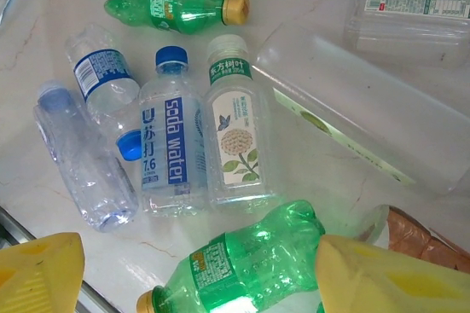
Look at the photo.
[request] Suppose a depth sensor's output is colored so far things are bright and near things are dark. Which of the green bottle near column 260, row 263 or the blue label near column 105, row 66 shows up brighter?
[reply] The blue label
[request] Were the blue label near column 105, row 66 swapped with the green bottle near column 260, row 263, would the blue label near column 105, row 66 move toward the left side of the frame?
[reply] No
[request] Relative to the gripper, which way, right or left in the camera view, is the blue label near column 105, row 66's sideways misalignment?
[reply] Left
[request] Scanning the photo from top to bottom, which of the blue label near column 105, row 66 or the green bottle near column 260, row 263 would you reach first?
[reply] The blue label
